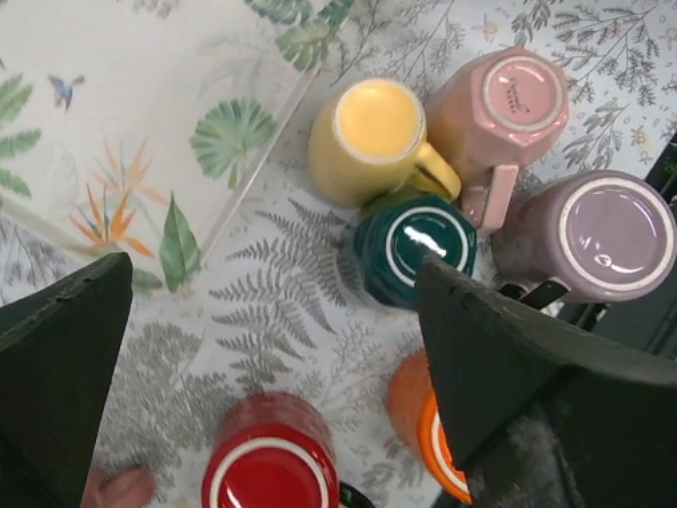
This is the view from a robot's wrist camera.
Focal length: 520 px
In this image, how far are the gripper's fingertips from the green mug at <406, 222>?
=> 165 mm
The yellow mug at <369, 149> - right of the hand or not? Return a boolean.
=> true
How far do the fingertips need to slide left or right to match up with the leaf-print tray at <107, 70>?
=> 139 mm to the left
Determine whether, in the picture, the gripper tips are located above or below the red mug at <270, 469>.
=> above
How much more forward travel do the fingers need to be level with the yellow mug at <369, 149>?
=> 146 mm
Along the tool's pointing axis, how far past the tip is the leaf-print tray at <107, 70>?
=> 276 mm
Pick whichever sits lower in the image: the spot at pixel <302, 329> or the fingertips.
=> the spot at pixel <302, 329>
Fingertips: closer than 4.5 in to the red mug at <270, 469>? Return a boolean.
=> false
